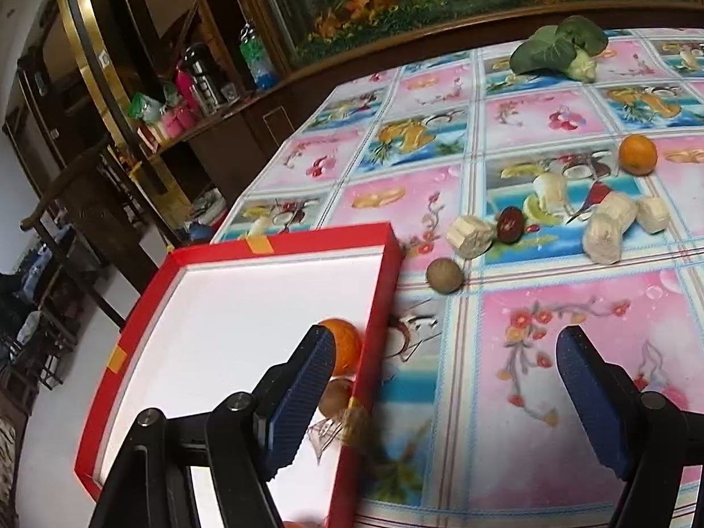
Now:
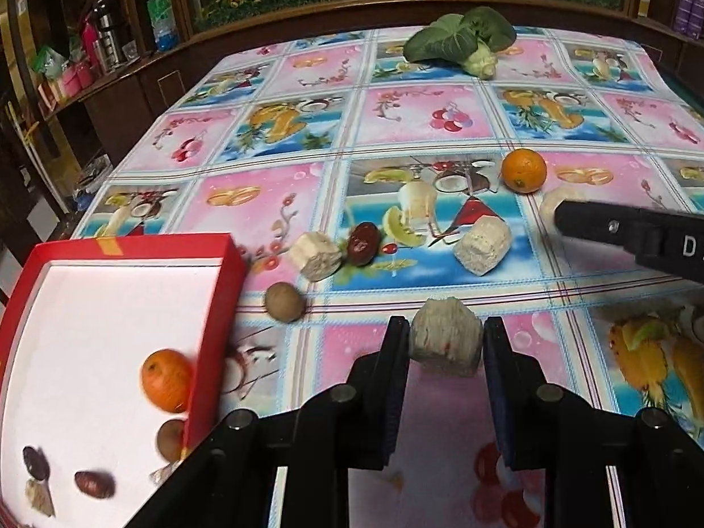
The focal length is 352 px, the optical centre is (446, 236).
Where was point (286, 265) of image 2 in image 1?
[440, 249]
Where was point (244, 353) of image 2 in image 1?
[406, 322]
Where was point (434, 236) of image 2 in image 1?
[570, 215]
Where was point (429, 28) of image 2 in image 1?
[529, 42]
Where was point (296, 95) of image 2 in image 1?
[418, 112]
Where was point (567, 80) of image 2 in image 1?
[661, 75]
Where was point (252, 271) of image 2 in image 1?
[408, 256]
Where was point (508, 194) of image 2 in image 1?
[627, 176]
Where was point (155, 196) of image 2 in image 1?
[296, 206]
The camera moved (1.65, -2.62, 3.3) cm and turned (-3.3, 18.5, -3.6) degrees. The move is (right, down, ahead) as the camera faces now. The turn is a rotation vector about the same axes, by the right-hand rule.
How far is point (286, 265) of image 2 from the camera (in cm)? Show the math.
Match in image 1: (440, 249)
Lens distortion: too large to triangulate
Depth by eye: about 20.2 cm
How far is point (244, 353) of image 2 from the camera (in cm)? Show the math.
Match in image 1: (406, 322)
Lens distortion: too large to triangulate
Depth by eye: about 15.9 cm
